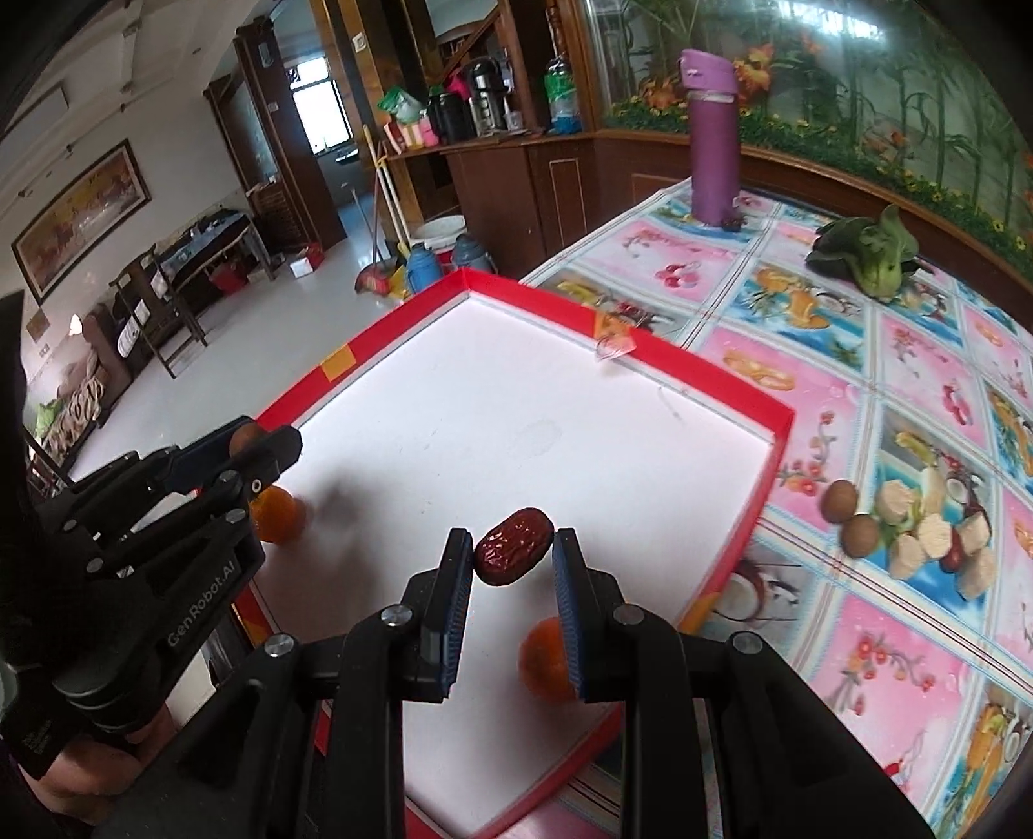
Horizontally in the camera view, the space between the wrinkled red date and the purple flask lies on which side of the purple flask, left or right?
left

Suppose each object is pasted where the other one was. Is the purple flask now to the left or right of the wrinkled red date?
left

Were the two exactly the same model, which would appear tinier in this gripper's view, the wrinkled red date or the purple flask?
the purple flask

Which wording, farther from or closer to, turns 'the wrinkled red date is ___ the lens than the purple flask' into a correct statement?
closer to

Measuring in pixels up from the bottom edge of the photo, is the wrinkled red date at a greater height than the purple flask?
no

